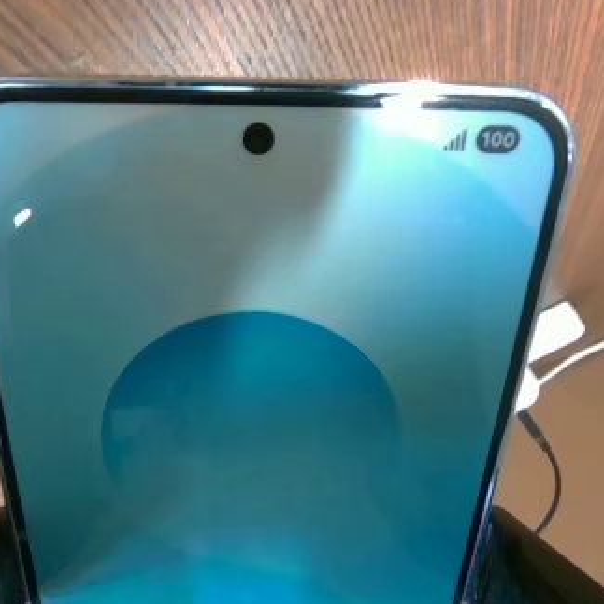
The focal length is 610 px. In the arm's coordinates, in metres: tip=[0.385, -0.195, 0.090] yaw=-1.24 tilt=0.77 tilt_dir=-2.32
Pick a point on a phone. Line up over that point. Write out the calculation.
Phone: at (255, 251)
Spot straight below the gripper: (247, 539)
Offset right in the image ≈ 0.012 m
Offset up in the image ≈ 0.041 m
Image right, in the arm's axes = (cos(yaw), sin(yaw)) = (cos(-1.24), sin(-1.24)) = (0.325, -0.946)
Image up, in the arm's axes = (-sin(yaw), cos(yaw)) = (0.946, 0.325)
Move = offset right * image right + offset up * image up = 0.012 * (0.325, -0.946) + 0.041 * (0.946, 0.325) = (0.043, 0.002) m
Goal = tip + move = (0.385, -0.195) + (0.043, 0.002) = (0.428, -0.193) m
Distance to move = sqrt(0.043^2 + 0.002^2) = 0.043 m
Already lined up (within 0.02 m)? 0.043 >= 0.02, so no
